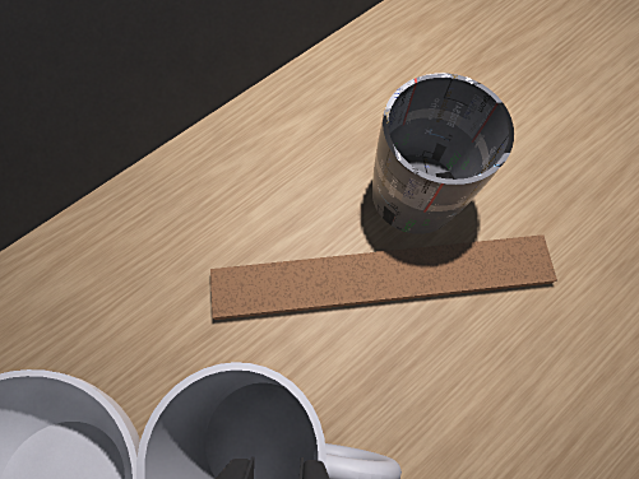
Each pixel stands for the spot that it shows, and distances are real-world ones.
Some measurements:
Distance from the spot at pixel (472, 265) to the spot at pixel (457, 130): 8.8 cm
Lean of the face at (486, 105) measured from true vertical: 1°
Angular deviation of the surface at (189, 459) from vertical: 0°
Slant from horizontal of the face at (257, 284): 0°
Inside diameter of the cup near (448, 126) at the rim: 6.6 cm
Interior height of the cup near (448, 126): 6.9 cm
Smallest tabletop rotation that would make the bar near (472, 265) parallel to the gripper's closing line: 8°
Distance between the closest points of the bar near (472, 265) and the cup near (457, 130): 1.2 cm
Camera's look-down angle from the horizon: 67°
